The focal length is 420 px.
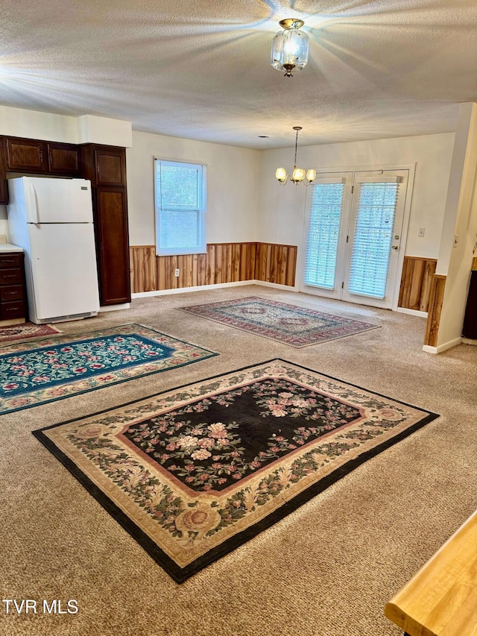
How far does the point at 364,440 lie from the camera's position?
8.71 feet

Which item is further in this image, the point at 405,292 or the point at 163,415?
the point at 405,292

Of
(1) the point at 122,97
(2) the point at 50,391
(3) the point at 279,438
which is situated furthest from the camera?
(1) the point at 122,97

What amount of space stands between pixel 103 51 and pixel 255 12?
1.22m

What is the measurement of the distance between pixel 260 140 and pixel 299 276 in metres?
2.40

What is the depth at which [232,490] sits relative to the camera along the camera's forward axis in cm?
214

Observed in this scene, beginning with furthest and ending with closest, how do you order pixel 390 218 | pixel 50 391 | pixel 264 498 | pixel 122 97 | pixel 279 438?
pixel 390 218
pixel 122 97
pixel 50 391
pixel 279 438
pixel 264 498

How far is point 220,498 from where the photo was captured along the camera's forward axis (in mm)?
2078

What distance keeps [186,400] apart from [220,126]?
3958 mm

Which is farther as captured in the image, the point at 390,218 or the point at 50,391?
the point at 390,218

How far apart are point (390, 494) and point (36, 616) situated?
163 centimetres

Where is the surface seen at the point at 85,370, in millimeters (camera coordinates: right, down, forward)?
(-1324, 457, 3652)

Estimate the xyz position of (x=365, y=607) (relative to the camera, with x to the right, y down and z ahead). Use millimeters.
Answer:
(457, 1039, 1519)

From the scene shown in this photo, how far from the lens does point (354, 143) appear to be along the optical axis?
6.53 metres

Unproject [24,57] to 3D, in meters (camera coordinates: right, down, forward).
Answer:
(-1.58, -1.92, 3.12)

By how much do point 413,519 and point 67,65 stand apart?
3827 millimetres

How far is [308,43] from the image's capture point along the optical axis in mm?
2609

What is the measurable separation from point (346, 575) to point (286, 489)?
0.56 meters

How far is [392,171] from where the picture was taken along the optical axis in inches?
242

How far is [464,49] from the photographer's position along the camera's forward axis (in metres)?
2.68

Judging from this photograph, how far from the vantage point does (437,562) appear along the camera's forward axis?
3.17 ft

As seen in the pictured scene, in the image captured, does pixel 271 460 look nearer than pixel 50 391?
Yes

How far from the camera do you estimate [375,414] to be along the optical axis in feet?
9.82
